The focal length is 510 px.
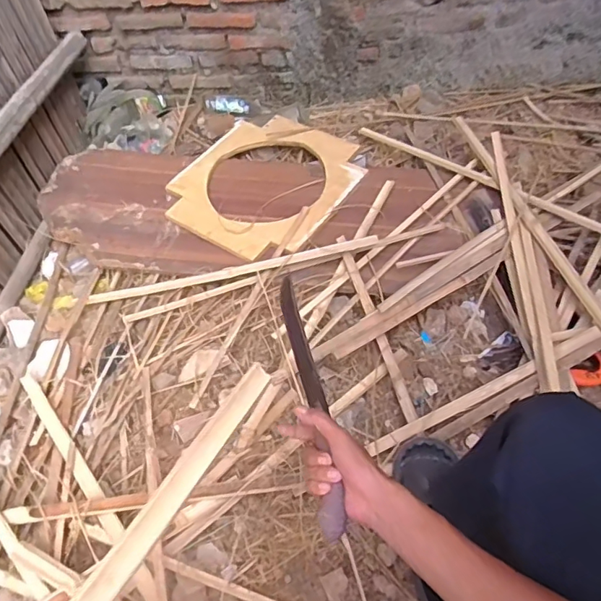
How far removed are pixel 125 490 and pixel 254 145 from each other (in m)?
0.97

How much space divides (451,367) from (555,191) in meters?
0.57

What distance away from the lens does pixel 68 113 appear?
5.149 ft

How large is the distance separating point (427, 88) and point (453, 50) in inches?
4.98

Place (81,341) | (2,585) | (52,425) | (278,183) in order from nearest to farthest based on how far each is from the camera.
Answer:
(2,585)
(52,425)
(81,341)
(278,183)

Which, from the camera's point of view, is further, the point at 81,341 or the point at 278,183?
the point at 278,183

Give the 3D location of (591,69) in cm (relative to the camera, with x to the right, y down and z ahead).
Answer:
(89.5, -71.1, 156.5)

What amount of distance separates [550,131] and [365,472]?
4.380ft

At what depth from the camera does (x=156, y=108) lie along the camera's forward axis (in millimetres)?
1694

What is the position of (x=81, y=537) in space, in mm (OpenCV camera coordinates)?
(-389, 421, 904)

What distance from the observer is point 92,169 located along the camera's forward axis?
147.5 centimetres

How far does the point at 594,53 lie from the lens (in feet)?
5.04

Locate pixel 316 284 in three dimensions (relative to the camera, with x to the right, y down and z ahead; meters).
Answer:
(0.036, -0.038, 1.178)

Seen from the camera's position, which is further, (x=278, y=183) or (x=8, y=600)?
(x=278, y=183)

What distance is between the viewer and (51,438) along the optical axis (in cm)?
103.4

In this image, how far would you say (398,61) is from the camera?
5.099ft

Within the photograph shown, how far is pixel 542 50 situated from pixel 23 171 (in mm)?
1533

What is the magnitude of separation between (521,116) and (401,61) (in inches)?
15.65

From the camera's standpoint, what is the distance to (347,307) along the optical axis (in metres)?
1.17

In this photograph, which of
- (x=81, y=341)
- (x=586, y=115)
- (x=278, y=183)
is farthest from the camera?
(x=586, y=115)

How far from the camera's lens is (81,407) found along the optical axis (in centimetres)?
107.1

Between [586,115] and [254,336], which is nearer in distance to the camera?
[254,336]

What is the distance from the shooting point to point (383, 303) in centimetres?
110.5
